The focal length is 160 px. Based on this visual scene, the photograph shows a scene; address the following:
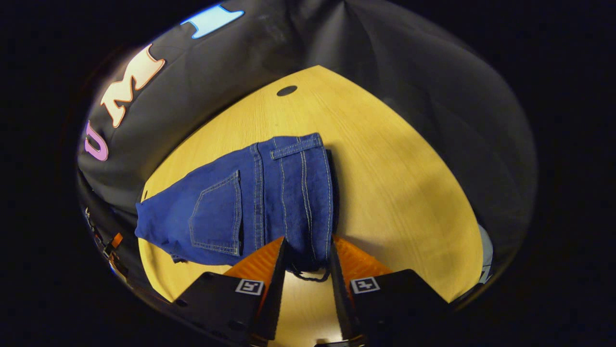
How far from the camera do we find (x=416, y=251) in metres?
0.11

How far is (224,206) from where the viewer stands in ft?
0.60

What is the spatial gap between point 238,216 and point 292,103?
272 millimetres

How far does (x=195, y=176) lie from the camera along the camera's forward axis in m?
0.25

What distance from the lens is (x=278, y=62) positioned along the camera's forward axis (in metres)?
0.39

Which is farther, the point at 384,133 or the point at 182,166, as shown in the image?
the point at 182,166

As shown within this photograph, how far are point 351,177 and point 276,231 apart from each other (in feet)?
0.34

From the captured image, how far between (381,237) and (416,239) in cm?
3.7

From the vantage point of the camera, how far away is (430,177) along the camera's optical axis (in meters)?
0.14

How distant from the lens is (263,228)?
0.15 meters

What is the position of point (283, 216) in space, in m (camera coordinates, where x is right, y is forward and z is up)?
(-0.026, 0.151, -0.045)

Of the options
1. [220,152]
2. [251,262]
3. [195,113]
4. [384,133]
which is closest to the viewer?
[251,262]

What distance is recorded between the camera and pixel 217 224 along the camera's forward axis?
17.1cm

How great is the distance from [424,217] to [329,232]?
10.0 cm

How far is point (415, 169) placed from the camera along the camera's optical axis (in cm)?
14.9

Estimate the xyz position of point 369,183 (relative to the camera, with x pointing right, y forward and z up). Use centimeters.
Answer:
(6.6, 15.9, -0.9)

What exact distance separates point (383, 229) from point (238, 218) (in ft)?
0.52

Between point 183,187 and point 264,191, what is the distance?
0.23 m

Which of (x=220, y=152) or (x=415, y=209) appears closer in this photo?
(x=415, y=209)

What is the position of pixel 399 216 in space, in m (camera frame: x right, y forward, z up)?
(0.090, 0.132, -0.045)

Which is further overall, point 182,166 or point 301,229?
point 182,166

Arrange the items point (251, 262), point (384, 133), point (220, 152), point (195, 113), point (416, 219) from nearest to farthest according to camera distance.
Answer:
point (251, 262) → point (416, 219) → point (384, 133) → point (220, 152) → point (195, 113)

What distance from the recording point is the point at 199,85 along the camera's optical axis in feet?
1.12
